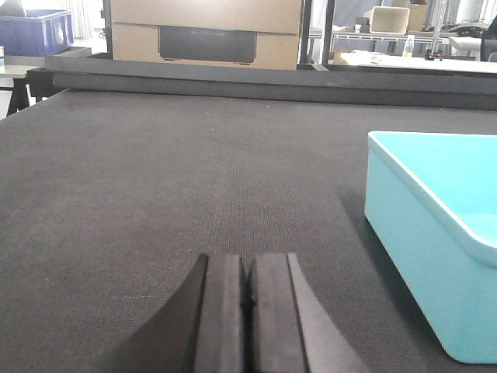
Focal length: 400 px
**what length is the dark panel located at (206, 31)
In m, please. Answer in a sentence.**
In real life, the dark panel located at (206, 31) is about 0.237 m long.

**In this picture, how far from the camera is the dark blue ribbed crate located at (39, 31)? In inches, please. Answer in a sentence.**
The dark blue ribbed crate located at (39, 31) appears at a camera distance of 59.9 in.

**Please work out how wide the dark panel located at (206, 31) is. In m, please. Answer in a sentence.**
A grasp on the dark panel located at (206, 31) requires a jaw opening of about 0.073 m.

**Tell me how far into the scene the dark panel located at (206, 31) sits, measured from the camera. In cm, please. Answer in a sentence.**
Along the camera's viewing axis, the dark panel located at (206, 31) is 96.7 cm out.

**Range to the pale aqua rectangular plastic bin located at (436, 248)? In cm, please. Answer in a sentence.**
The pale aqua rectangular plastic bin located at (436, 248) lies at roughly 29.5 cm from the camera.

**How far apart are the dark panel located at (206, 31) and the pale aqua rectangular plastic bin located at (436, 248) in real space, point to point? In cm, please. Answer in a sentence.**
The dark panel located at (206, 31) and the pale aqua rectangular plastic bin located at (436, 248) are 80.8 cm apart.

